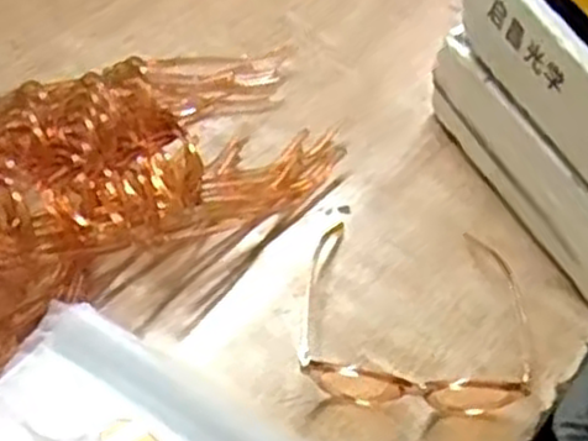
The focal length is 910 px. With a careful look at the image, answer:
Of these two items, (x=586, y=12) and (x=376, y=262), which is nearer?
(x=586, y=12)

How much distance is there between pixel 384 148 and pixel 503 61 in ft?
0.431

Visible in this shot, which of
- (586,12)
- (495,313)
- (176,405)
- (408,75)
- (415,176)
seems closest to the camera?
(176,405)

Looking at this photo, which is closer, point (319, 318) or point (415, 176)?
point (319, 318)

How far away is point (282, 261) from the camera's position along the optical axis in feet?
2.214

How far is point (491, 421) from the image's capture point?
59.7 centimetres

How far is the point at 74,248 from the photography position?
60.8 cm

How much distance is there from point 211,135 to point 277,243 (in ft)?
0.404

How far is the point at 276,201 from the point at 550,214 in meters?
0.200

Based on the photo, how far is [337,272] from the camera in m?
0.677

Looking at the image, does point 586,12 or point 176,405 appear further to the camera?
point 586,12

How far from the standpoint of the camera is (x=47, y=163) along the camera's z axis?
632 mm

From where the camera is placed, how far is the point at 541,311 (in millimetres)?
662

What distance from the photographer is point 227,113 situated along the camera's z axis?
757 mm

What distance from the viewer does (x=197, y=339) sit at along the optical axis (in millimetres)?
619

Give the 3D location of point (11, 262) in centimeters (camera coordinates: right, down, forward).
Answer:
(-18.4, 2.7, 58.0)

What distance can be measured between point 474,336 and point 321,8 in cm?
39.3

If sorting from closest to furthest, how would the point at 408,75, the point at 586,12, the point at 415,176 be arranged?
the point at 586,12
the point at 415,176
the point at 408,75

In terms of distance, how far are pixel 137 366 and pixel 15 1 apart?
1.522 feet

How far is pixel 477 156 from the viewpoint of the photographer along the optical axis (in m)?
0.737

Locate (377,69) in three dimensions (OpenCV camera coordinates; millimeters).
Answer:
(74, -135, 828)

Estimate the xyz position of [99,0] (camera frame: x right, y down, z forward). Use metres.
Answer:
(-0.185, -0.210, 0.860)

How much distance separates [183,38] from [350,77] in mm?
158
